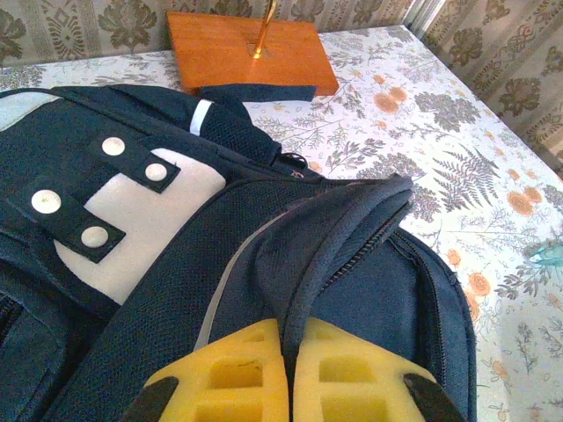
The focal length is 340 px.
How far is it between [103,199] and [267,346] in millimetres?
182

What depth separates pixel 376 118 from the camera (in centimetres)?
49.0

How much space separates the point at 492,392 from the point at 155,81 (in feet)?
1.592

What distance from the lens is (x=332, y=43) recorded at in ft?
1.840

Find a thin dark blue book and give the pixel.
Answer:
(255,92)

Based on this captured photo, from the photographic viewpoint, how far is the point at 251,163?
27.8cm

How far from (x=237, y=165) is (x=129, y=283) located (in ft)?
0.376

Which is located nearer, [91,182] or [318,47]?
[91,182]

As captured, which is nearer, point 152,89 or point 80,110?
point 80,110

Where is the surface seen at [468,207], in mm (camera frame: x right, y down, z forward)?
(241, -5, 446)

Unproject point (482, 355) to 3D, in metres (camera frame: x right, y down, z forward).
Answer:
(0.197, 0.143, 0.337)

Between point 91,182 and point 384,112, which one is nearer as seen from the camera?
point 91,182

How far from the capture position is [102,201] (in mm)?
213

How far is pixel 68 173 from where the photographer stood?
0.701 feet

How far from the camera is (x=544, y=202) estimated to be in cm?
50.0

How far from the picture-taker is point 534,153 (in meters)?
0.562

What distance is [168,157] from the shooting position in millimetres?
244

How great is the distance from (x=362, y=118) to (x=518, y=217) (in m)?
0.254
